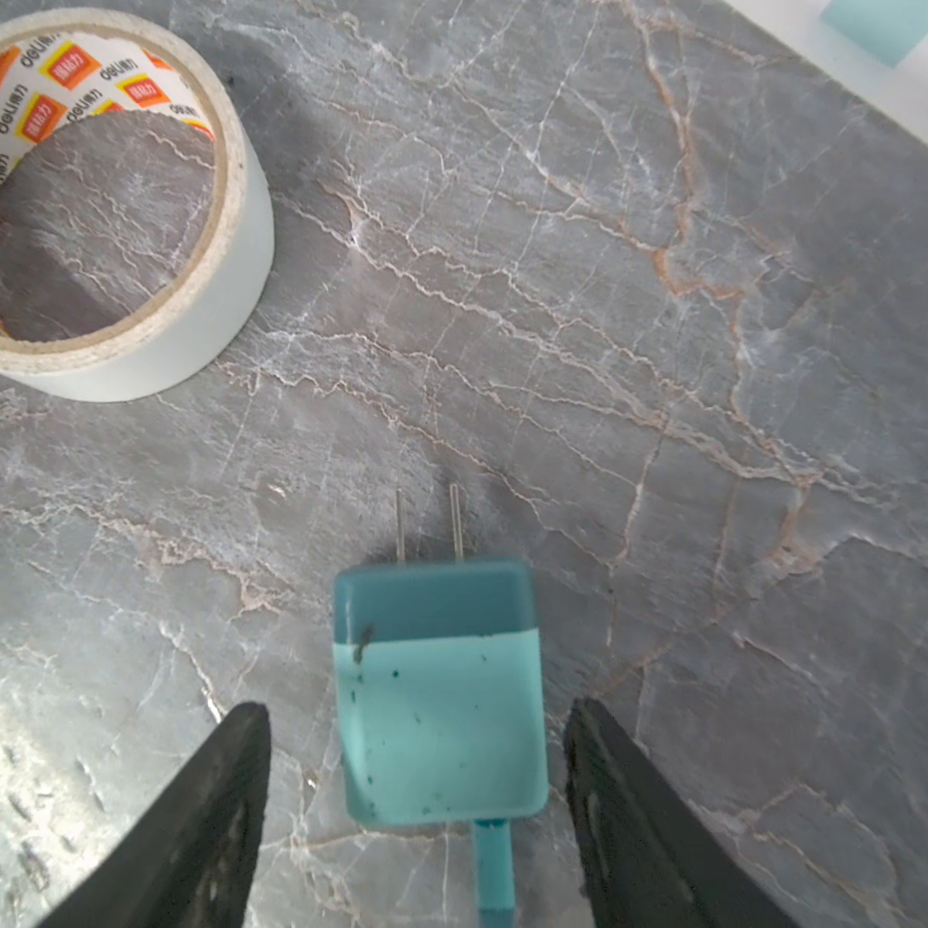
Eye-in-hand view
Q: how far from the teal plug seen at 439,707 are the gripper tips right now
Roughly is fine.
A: 0.01 m
